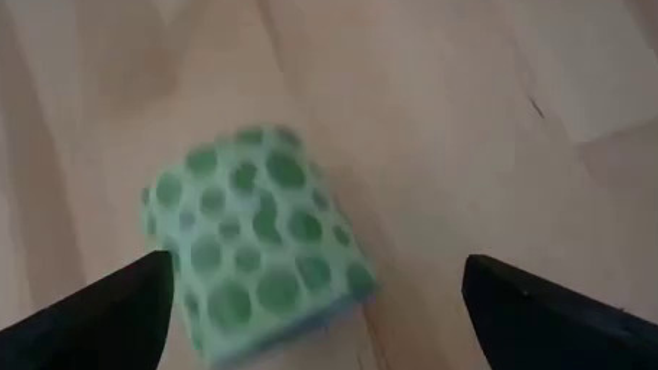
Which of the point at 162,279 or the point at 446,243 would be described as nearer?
the point at 162,279

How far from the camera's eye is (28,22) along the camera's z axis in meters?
0.228

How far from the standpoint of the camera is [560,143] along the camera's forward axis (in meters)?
0.182

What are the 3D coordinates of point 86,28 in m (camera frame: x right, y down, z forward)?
(-0.120, -0.078, 0.222)

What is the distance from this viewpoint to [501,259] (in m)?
0.175

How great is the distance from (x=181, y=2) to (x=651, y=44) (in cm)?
19.6

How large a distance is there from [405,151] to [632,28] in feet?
0.317

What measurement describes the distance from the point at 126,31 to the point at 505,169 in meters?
0.181

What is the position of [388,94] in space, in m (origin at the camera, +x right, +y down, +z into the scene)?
(0.024, -0.037, 0.195)

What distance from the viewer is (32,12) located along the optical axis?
22.9cm

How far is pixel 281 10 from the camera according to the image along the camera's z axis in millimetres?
210

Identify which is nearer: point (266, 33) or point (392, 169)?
point (392, 169)

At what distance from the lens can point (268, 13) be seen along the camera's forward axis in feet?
0.691

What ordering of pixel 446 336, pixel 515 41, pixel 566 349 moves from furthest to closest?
1. pixel 515 41
2. pixel 446 336
3. pixel 566 349

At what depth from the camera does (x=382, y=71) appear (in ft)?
0.648

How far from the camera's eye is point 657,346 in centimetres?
6.8

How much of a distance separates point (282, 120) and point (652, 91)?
0.456ft
